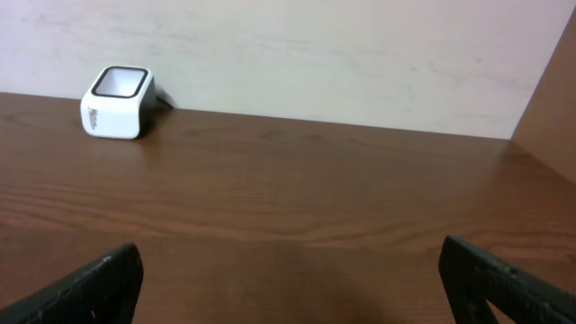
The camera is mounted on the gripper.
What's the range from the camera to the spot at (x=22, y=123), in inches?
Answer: 18.8
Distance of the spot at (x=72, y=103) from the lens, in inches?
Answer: 22.2
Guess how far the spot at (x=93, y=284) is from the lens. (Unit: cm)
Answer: 7.1
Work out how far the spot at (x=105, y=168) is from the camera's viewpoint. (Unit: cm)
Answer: 40.2
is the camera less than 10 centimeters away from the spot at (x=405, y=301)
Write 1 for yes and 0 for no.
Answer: 0
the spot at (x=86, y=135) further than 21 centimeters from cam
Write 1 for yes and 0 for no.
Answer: 1
